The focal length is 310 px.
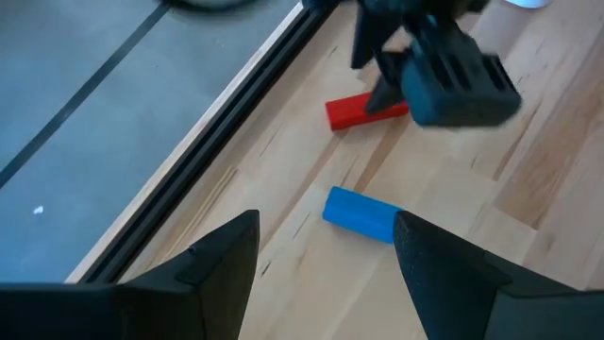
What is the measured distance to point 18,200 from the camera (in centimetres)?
134.5

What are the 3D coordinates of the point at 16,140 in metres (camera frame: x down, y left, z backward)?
(-0.157, 1.378, -1.449)

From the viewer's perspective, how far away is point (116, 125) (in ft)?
4.55

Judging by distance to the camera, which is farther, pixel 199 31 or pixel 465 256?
pixel 199 31

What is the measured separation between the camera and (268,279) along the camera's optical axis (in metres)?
0.26

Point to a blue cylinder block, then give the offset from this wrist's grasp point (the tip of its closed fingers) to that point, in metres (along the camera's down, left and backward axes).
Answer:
(360, 214), offset (0.014, -0.035, -0.134)

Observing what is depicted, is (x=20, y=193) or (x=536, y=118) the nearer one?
(x=536, y=118)

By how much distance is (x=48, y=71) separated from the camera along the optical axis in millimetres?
1554

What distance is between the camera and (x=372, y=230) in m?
0.24

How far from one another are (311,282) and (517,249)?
6.56 inches

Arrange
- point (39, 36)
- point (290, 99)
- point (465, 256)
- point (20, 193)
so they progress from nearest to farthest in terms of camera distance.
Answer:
point (465, 256)
point (290, 99)
point (20, 193)
point (39, 36)

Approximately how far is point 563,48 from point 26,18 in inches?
94.72

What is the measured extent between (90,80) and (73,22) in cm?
43.9

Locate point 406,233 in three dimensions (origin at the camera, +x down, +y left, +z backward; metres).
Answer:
(0.019, -0.032, -0.096)

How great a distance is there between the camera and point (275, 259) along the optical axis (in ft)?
0.86

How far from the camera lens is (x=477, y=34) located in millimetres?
307

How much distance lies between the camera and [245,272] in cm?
8.5

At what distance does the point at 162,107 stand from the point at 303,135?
128.7 centimetres
